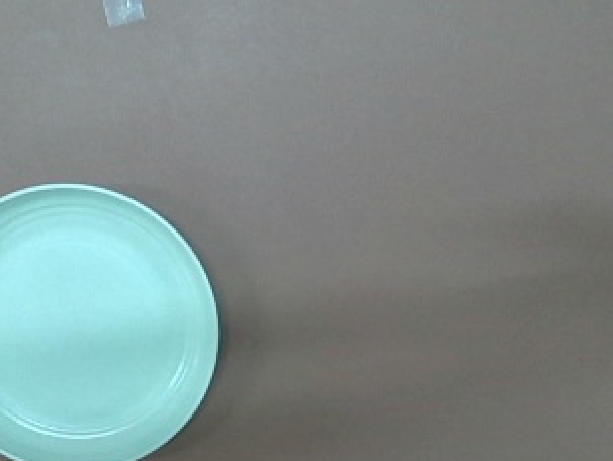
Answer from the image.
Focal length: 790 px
* **the surface at (298, 53) → the surface at (11, 3) length:** 0.188 m.
* **camera depth of the surface at (132, 205):** 0.501 m.
* **the surface at (11, 3) depth:** 0.504 m.
* **camera-to-surface at (298, 53) distance:** 0.531 m.
* **the surface at (94, 154) to the surface at (132, 205) dist:** 0.049 m.
* **range to the surface at (94, 154):** 0.520 m.
* **estimated depth of the surface at (425, 407):** 0.567 m.
* **the surface at (158, 383) depth (from camera):** 0.534 m.
